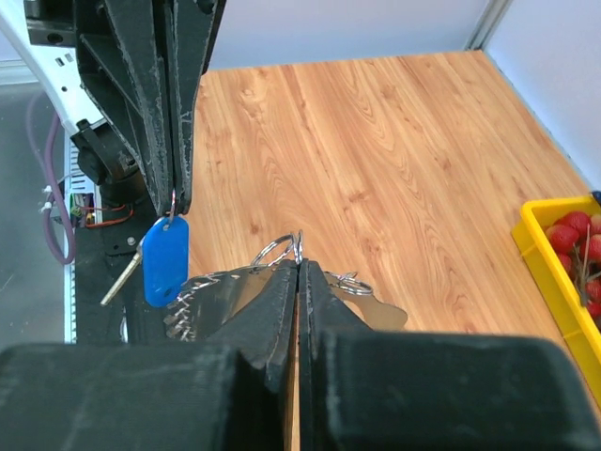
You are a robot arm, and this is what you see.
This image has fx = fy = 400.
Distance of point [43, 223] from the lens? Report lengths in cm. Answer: Close to 52.3 cm.
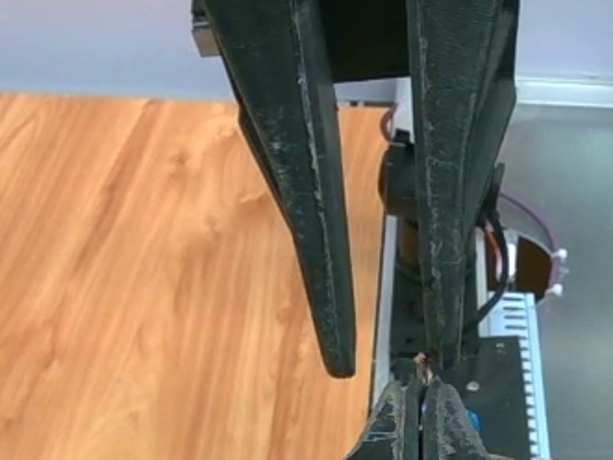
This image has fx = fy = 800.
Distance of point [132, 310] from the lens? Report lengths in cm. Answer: Close to 67.8 cm.
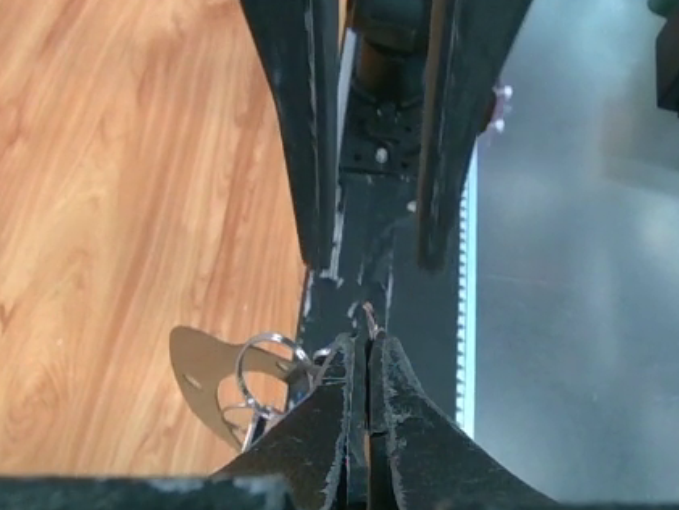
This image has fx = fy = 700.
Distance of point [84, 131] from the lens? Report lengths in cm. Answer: Close to 58.4 cm.
